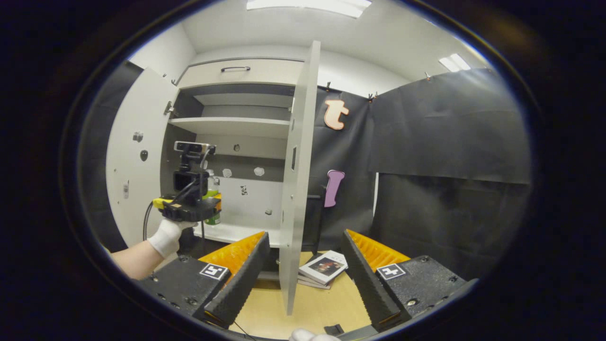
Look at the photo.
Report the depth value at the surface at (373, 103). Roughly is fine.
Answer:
102 centimetres.
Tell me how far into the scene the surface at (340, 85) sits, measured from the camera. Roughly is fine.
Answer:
102 centimetres.
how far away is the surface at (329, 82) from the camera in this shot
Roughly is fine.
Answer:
97 centimetres.
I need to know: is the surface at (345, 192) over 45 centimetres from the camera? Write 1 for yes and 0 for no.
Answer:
1
